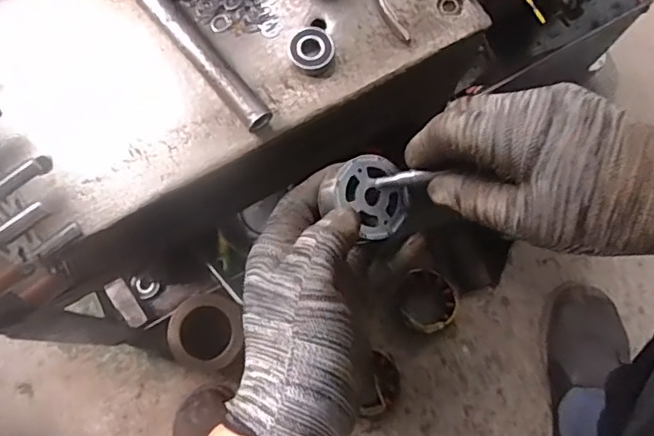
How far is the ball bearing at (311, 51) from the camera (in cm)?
42.6
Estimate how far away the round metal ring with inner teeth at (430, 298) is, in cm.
78.0
